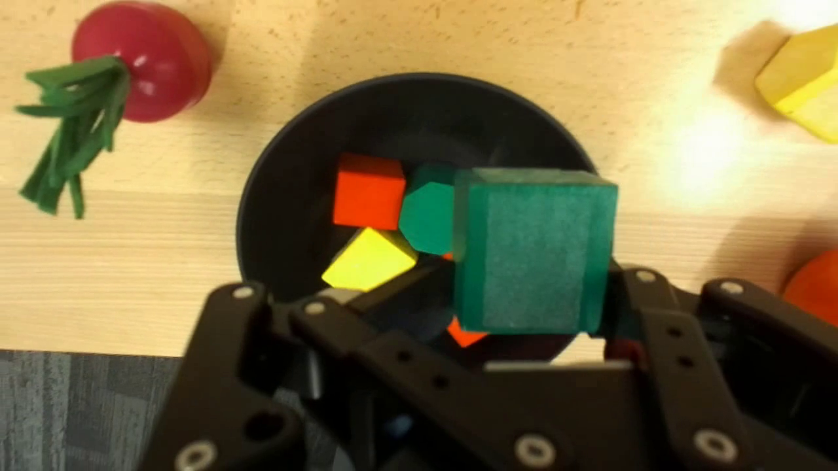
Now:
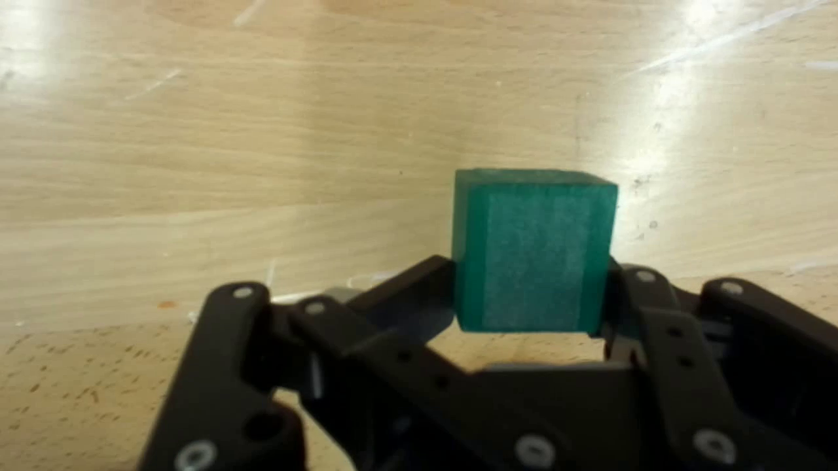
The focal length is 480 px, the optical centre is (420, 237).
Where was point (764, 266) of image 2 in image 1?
out of view
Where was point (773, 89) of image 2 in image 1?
out of view
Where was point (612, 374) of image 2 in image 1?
on the gripper
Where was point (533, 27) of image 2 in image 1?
out of view
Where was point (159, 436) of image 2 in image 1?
on the gripper
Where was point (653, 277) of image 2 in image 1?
on the gripper
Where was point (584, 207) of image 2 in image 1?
moved
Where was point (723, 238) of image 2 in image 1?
out of view
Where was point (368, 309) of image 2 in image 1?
on the gripper
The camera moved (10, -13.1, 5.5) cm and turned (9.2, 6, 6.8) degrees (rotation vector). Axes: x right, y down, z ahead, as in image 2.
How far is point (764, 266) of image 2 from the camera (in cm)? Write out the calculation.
Match in image 1: out of view, so can't triangulate
Depth ≈ 20.8 cm
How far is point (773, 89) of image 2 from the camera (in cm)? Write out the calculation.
Match in image 1: out of view, so can't triangulate
Depth ≈ 18.4 cm
